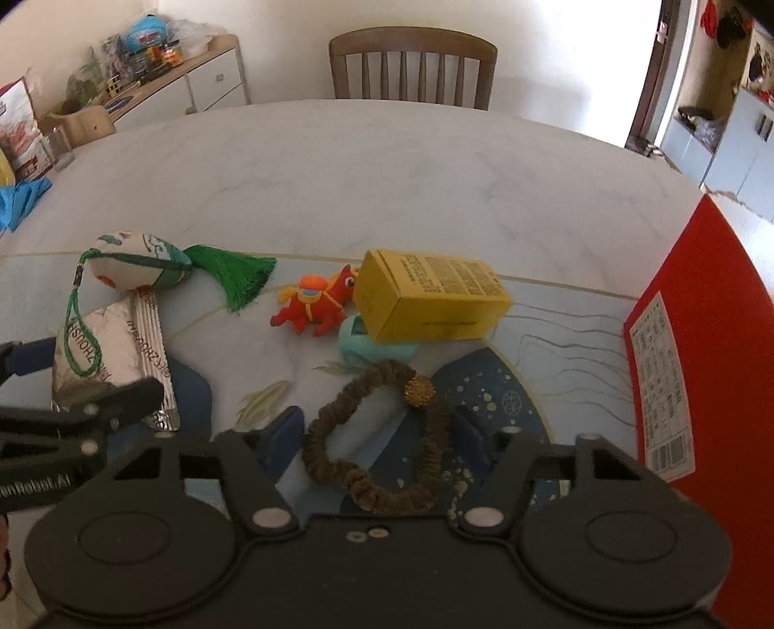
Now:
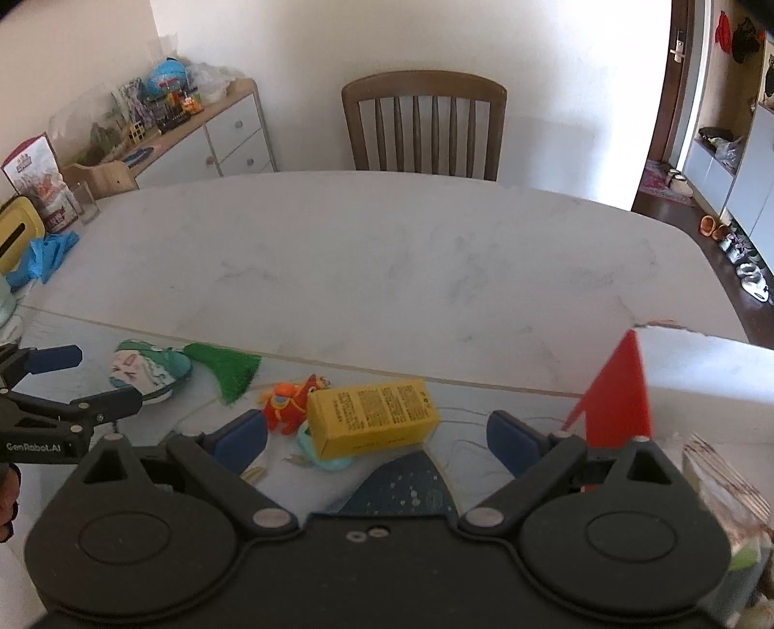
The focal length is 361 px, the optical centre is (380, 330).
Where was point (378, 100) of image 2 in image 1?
[365, 54]
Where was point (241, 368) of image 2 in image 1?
[251, 271]
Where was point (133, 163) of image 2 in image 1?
[112, 110]
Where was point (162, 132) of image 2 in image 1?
[141, 83]
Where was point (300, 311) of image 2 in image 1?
[317, 212]
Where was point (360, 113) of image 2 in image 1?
[346, 66]
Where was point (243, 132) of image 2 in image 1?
[224, 86]
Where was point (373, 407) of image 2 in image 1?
[445, 274]
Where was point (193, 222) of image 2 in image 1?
[181, 148]
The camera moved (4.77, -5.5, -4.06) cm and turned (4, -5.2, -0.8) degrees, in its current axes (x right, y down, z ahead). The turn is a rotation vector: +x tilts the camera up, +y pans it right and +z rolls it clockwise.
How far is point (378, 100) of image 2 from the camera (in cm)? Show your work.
Match in image 1: (365, 54)
Lens distortion: too large to triangulate
Depth ≈ 87.1 cm
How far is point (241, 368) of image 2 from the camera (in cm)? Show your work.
Match in image 1: (251, 271)
Lens distortion: too large to triangulate
Depth ≈ 27.1 cm
